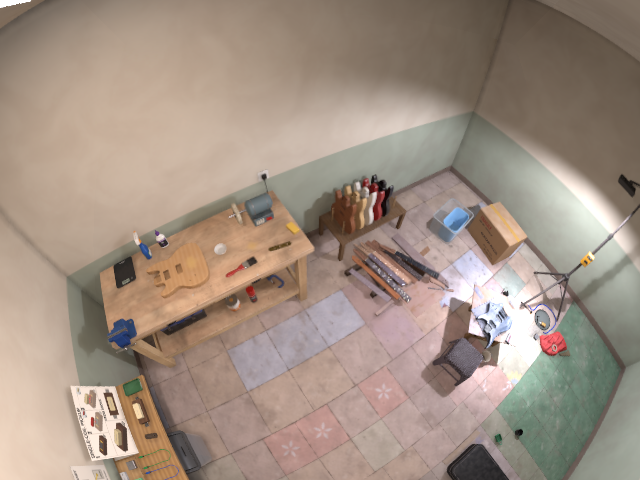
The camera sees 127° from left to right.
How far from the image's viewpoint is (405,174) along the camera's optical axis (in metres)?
3.167

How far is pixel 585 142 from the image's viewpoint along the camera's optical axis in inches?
73.12

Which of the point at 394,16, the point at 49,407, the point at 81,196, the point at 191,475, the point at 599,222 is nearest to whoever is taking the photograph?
the point at 49,407

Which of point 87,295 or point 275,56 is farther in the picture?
point 87,295

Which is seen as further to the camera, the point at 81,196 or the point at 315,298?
the point at 315,298

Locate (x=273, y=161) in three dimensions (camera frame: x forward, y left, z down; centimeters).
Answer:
(199.0, 33.2, -56.0)

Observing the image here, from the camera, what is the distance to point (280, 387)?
2.135 m

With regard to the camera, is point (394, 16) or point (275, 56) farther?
point (394, 16)

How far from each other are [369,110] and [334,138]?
0.369 m

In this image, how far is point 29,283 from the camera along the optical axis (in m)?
1.048

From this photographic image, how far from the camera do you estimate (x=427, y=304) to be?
8.495ft

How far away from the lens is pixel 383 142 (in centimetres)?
251.2

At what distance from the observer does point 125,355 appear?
193.0 cm

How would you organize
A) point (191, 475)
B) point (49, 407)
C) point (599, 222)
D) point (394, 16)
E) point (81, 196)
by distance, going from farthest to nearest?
point (599, 222)
point (191, 475)
point (394, 16)
point (81, 196)
point (49, 407)

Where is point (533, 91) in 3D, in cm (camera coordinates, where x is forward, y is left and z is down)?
(212.9, -221.0, -153.7)

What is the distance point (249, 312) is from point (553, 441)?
3.252m

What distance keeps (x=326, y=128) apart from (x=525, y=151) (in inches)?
91.88

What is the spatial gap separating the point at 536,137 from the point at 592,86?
0.910m

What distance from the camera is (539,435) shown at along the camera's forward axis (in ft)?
5.702

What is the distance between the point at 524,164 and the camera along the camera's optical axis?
8.698ft

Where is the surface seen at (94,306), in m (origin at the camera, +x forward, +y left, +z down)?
(1.791, 1.823, 0.538)

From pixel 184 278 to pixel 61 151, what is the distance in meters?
1.072

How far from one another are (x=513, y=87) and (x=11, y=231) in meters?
4.412
